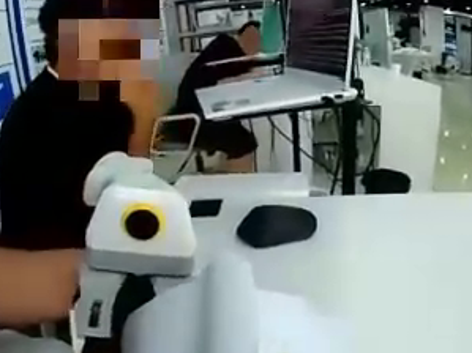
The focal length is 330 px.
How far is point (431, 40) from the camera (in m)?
4.281
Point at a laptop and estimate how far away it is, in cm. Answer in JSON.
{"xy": [321, 0], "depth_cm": 55.0}
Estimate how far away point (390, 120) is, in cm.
169.8
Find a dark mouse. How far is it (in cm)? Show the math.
Location: (269, 226)
Edge pixels: (239, 226), (316, 226)
Apparent size = 316 - 239 = 77 px
Physical size ≈ 10.0 cm
Distance = focal length × physical size / apparent size = 330 × 10.0 / 77 = 42.9 cm
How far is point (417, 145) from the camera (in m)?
1.721
